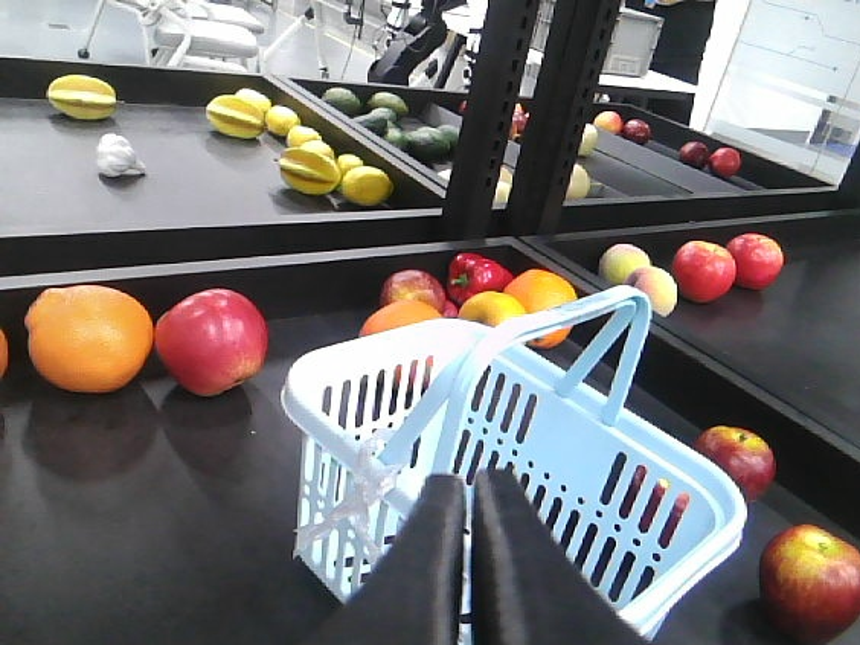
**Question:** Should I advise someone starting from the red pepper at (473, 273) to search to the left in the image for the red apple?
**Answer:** yes

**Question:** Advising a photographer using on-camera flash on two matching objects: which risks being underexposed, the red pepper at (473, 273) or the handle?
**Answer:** the red pepper

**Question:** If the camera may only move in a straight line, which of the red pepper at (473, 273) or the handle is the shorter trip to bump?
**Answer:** the handle

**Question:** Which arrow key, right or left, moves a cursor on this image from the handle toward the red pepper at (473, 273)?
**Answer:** left

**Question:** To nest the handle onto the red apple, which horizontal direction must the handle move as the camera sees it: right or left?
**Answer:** left

